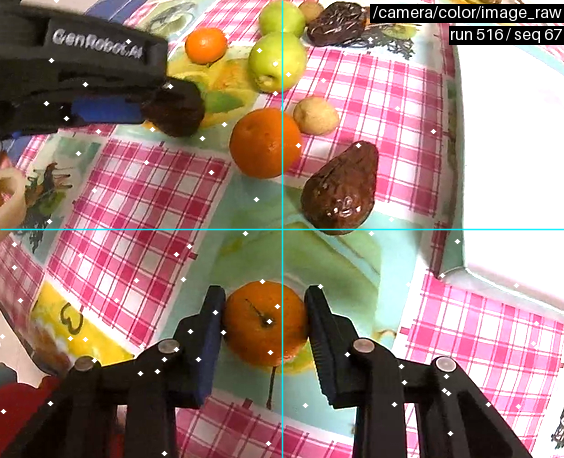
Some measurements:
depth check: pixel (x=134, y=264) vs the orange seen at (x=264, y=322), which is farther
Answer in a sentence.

Ranking pixel (x=134, y=264) and the orange seen at (x=264, y=322) by depth, the farther comes out as pixel (x=134, y=264).

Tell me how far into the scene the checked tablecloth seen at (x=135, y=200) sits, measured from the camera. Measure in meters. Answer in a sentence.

The checked tablecloth seen at (x=135, y=200) lies at roughly 0.161 metres from the camera.

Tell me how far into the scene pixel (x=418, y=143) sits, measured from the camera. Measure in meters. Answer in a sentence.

The estimated depth of pixel (x=418, y=143) from the camera is 0.147 metres.

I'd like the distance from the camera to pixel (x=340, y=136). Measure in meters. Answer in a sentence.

From the lens, pixel (x=340, y=136) is about 0.155 metres away.

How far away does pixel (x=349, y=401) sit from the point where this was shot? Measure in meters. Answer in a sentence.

The range from the camera to pixel (x=349, y=401) is 0.065 metres.

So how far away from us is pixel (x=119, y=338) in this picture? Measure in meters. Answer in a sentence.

Pixel (x=119, y=338) appears at a camera distance of 0.130 metres.

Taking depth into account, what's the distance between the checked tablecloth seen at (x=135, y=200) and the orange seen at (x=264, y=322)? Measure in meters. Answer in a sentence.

The distance of the checked tablecloth seen at (x=135, y=200) from the orange seen at (x=264, y=322) is about 0.121 metres.

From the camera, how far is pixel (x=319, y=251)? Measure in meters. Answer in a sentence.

Seen from the camera, pixel (x=319, y=251) lies at a depth of 0.135 metres.

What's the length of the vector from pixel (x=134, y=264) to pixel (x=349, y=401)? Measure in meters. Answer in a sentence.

As the crow flies, pixel (x=134, y=264) to pixel (x=349, y=401) is 0.134 metres.

